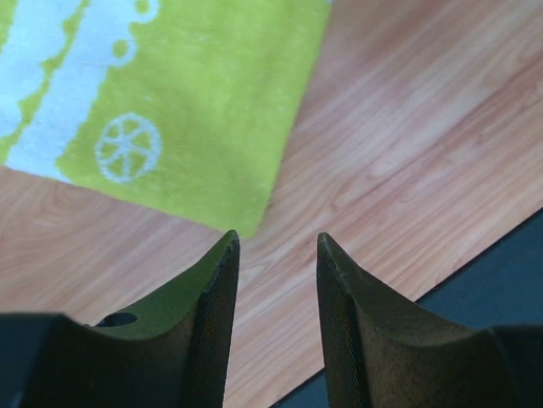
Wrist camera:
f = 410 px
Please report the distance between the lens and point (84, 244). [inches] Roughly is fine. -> approx. 9 inches
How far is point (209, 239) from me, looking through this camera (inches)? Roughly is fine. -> approx. 9 inches
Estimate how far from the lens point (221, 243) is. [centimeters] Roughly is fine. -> approx. 14 centimeters
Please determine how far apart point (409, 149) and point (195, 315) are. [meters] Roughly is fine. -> approx. 0.17 meters
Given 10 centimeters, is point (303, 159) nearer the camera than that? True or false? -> false
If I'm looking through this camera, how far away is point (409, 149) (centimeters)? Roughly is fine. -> approx. 21 centimeters
